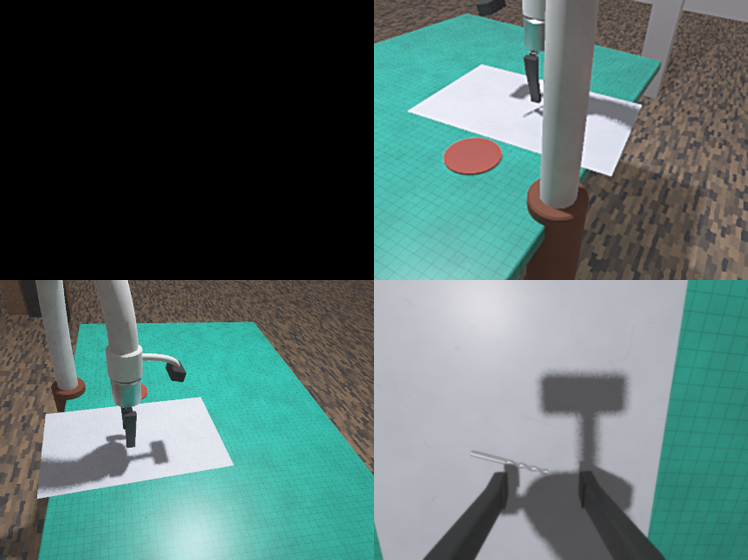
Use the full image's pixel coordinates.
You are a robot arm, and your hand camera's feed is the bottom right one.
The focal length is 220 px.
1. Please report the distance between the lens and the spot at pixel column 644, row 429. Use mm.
205
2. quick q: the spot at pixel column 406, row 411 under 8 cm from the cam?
Nope
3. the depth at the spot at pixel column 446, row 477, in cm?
19.3
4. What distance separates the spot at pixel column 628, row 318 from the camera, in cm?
17.1
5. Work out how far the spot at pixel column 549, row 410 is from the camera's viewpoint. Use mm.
186
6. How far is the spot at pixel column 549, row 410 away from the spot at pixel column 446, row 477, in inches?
4.3
